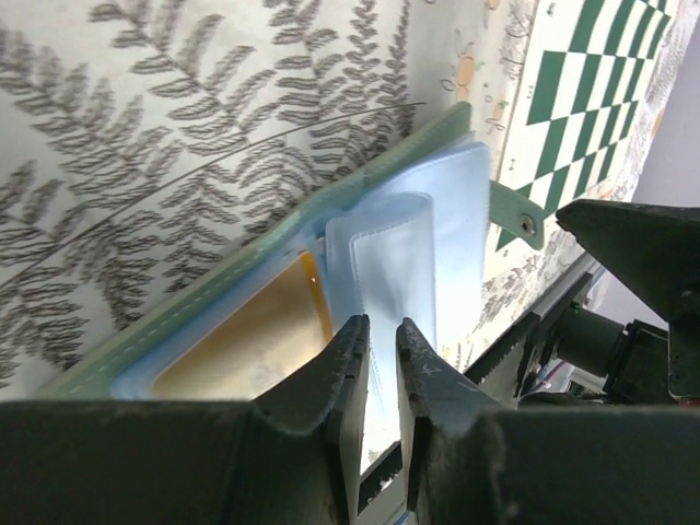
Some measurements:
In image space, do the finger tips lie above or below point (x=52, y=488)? above
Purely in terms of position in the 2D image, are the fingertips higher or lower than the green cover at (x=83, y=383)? higher
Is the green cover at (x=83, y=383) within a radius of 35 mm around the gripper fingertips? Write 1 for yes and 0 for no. 0
